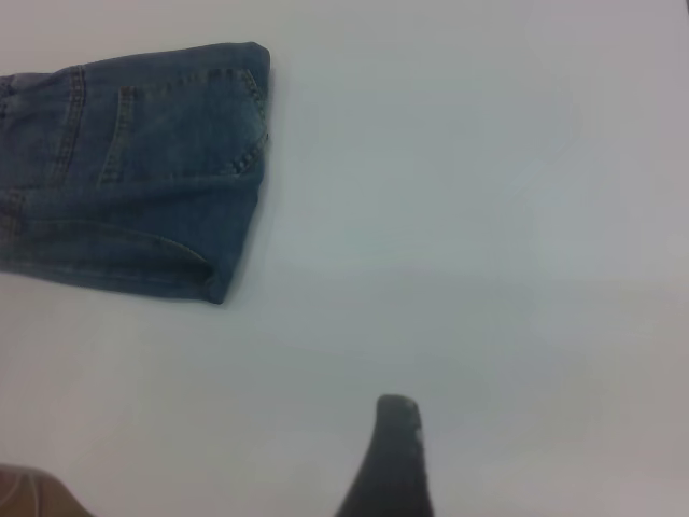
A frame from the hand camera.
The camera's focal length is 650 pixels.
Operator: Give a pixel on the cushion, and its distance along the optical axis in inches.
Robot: not in this picture
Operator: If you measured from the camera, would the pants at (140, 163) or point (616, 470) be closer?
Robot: point (616, 470)
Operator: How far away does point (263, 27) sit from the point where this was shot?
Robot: 25.5 inches
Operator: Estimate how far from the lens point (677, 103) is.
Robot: 21.3 inches
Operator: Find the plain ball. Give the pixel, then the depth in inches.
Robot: not in this picture
